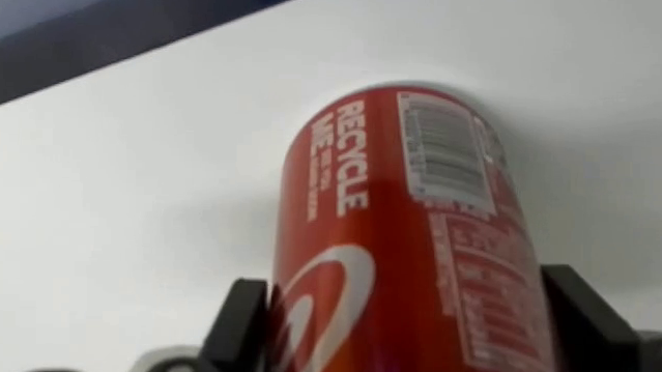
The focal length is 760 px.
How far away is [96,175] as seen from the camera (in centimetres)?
19.4

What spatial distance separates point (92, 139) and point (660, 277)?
170mm

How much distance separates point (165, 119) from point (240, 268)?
0.057m

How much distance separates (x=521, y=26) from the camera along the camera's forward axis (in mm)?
173

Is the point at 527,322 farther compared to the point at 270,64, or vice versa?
the point at 270,64

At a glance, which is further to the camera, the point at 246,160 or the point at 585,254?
the point at 585,254

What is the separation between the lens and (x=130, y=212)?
0.204m

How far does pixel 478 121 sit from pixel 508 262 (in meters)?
0.047

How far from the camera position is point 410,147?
0.531 feet

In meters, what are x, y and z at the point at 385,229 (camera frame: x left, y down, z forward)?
(-0.010, 0.008, 0.144)

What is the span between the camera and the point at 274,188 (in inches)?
7.88

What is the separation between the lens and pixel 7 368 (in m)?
0.252

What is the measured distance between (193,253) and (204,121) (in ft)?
0.158

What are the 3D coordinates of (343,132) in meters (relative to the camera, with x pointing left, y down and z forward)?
(-0.002, -0.012, 0.171)

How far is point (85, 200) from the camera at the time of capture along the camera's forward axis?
7.87 inches

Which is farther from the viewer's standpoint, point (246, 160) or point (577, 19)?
point (246, 160)

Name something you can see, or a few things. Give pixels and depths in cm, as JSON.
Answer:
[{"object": "can", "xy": [412, 278], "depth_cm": 13.4}]

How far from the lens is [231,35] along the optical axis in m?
0.170
